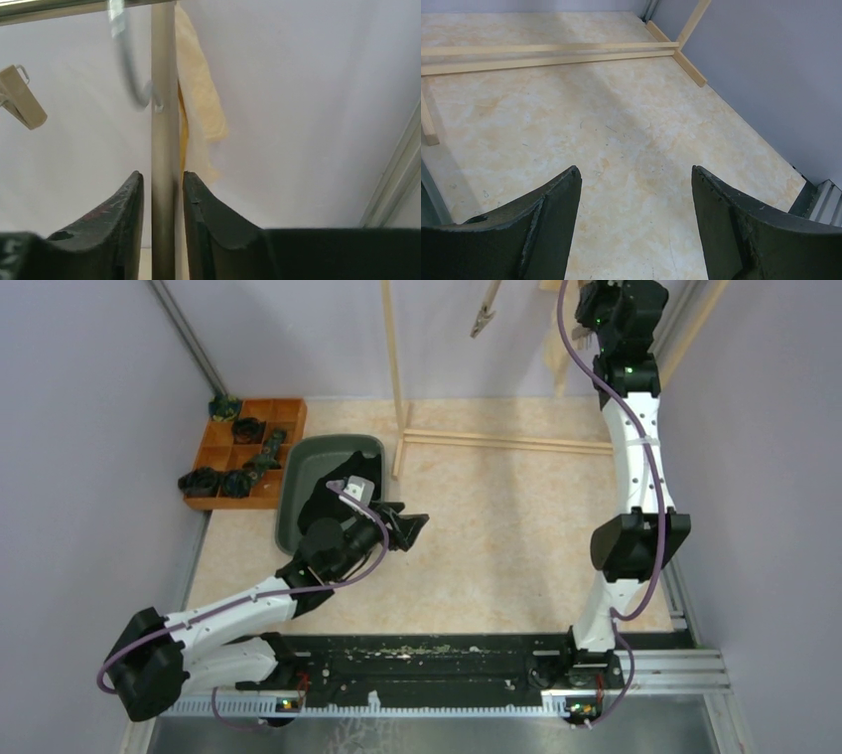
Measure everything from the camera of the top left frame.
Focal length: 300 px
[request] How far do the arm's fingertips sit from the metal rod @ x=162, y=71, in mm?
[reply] around 52mm
